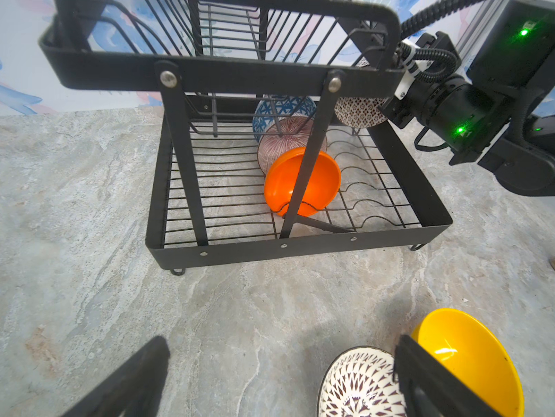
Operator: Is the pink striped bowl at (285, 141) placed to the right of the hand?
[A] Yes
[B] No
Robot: [A] Yes
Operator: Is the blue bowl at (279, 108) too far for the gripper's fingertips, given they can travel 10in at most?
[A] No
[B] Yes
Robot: [B] Yes
